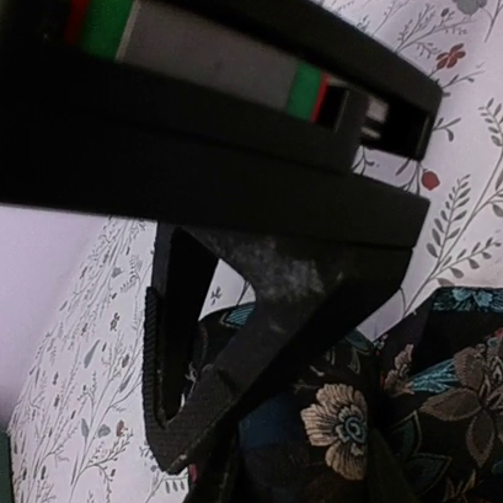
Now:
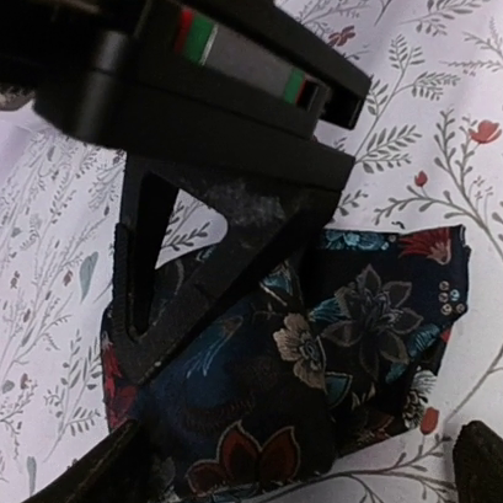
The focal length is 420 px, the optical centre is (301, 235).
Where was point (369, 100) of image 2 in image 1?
[490, 128]
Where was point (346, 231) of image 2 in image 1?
[476, 289]
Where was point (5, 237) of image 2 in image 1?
[106, 277]
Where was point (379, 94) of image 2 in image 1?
[502, 120]
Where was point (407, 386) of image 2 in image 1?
out of view
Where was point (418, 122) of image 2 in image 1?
out of view
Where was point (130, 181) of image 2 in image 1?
moved
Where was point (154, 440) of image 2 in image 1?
moved
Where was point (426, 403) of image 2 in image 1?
out of view
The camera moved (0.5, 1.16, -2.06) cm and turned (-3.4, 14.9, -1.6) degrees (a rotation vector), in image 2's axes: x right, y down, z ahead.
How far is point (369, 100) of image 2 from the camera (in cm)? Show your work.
Match in image 1: (490, 128)
Lens distortion: too large to triangulate
Depth ≈ 18.7 cm
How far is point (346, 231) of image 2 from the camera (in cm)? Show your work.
Match in image 1: (476, 289)
Lens distortion: too large to triangulate
Depth ≈ 15.3 cm
